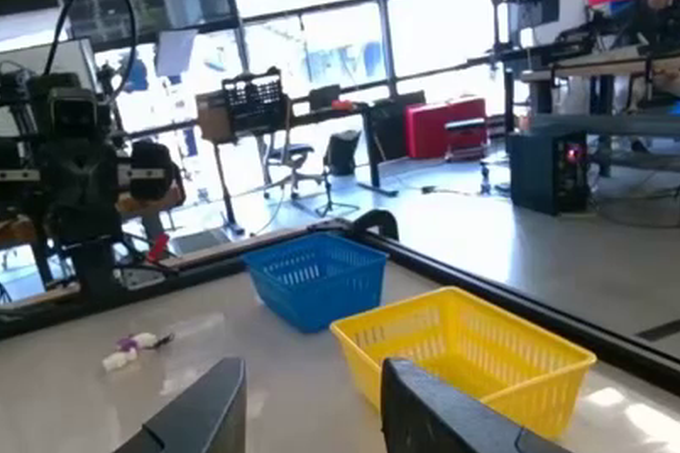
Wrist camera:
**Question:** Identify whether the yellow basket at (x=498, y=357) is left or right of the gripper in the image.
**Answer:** right

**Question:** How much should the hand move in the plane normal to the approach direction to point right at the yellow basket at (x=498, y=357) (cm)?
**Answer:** right 15.2, down 12.5

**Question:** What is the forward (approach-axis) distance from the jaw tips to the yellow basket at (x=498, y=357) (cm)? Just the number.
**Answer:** 26.2

